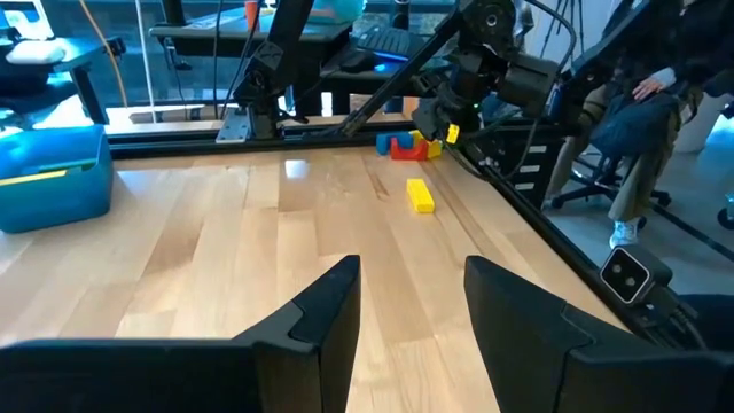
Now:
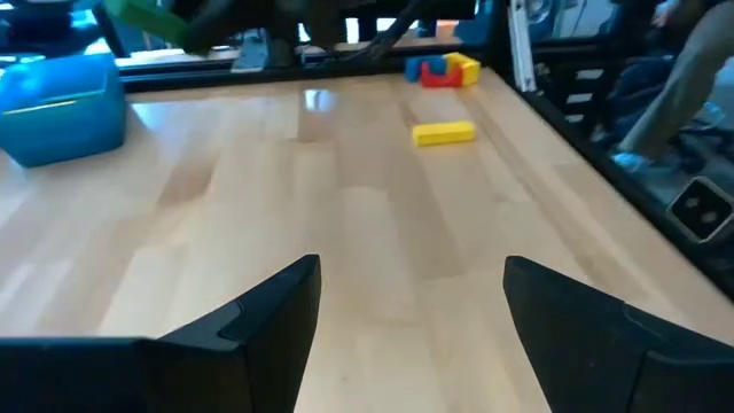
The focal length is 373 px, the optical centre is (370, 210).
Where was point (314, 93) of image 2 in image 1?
[294, 164]
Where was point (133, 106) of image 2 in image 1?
[119, 173]
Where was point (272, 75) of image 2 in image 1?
[254, 146]
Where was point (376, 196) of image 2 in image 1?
hidden
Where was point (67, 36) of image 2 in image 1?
[40, 92]
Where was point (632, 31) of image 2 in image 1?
[568, 114]
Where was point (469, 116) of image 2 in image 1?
[433, 187]
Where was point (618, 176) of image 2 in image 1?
[561, 243]
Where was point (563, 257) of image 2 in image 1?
hidden
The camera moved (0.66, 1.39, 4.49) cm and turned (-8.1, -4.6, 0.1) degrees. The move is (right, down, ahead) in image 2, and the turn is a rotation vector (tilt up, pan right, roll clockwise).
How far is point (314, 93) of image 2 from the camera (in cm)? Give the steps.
Match in image 1: (294, 164)
Lens distortion: small
With the camera's turn undone = (294, 164) rotated by (8.1, 4.6, -0.1) degrees = (323, 110)
Disparity in y = 110 - 93 = 17 px
Pixels from centre = 110 - 210 = -100 px
Depth = (focal length * move down - pixels from centre * move ahead) / disparity = (373 * 1.39 - (-100) * 4.49) / 17 = (518.47 - (-449)) / 17 = 967.47 / 17 = 56.9 cm
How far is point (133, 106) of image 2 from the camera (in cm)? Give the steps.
Match in image 1: (119, 173)
Lens distortion: small
With the camera's turn undone = (119, 173) rotated by (8.1, 4.6, -0.1) degrees = (155, 122)
Disparity in x = 155 - 133 = 22 px
Pixels from centre = 155 - 370 = -215 px
Depth = (focal length * move right - pixels from centre * move ahead) / disparity = (373 * 0.66 - (-215) * 4.49) / 22 = (246.18 - (-965.35)) / 22 = 1211.53 / 22 = 55.1 cm
